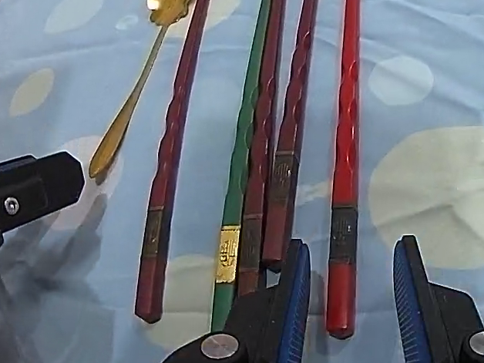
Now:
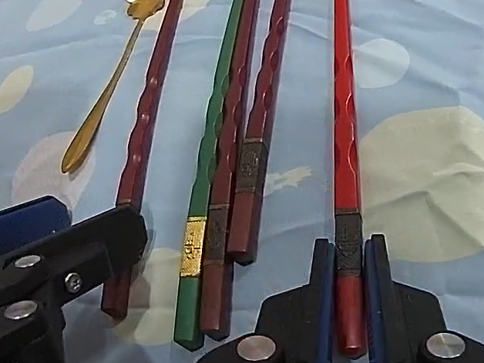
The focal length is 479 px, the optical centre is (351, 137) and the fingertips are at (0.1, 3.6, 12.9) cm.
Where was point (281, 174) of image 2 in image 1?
[311, 186]
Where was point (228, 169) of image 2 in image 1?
[260, 179]
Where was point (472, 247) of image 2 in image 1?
out of view
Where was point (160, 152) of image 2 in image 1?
[190, 160]
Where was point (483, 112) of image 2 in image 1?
out of view
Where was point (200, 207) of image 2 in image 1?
[234, 216]
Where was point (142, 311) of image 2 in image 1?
[176, 316]
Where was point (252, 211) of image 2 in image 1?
[285, 221]
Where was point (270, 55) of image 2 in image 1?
[299, 69]
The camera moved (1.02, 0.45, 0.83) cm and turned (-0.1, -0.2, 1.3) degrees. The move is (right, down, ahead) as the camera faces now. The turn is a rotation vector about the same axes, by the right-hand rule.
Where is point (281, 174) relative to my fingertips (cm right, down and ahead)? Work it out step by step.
Same point in image 1: (311, 186)
Lens distortion: small
With the camera's turn undone = (311, 186) rotated by (0.1, 0.2, -1.3) degrees = (314, 186)
Parallax in x = 314 - 281 = 33 px
Pixels from centre = 314 - 351 = -37 px
Depth = (focal length · move right - pixels from centre · move ahead) / parallax = (479 · 1.02 - (-37) · 0.83) / 33 = (488.58 - (-30.71)) / 33 = 519.29 / 33 = 15.7 cm
Right of the camera = (x - centre x) · depth / focal length = (281 - 351) · 15.7 / 479 = -2.3 cm
Down from the camera = (y - centre y) · depth / focal length = (174 - 137) · 15.7 / 479 = 1.2 cm
Offset = (right, down, depth) - fingertips = (-2.3, 1.2, 15.7) - (0.1, 3.6, 12.9) = (-2.4, -2.4, 2.8) cm
Would the fingertips close on that exact spot? no
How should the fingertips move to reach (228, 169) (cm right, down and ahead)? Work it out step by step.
Same point in image 1: (260, 179)
Lens distortion: small
With the camera's turn undone = (260, 179) rotated by (0.1, 0.2, -1.3) degrees = (263, 180)
Parallax in x = 263 - 228 = 35 px
Pixels from centre = 263 - 351 = -88 px
Depth = (focal length · move right - pixels from centre · move ahead) / parallax = (479 · 1.02 - (-88) · 0.83) / 35 = (488.58 - (-73.04)) / 35 = 561.62 / 35 = 16.0 cm
Right of the camera = (x - centre x) · depth / focal length = (228 - 351) · 16.0 / 479 = -4.1 cm
Down from the camera = (y - centre y) · depth / focal length = (169 - 137) · 16.0 / 479 = 1.1 cm
Offset = (right, down, depth) - fingertips = (-4.1, 1.1, 16.0) - (0.1, 3.6, 12.9) = (-4.2, -2.5, 3.1) cm
Would the fingertips close on that exact spot? no
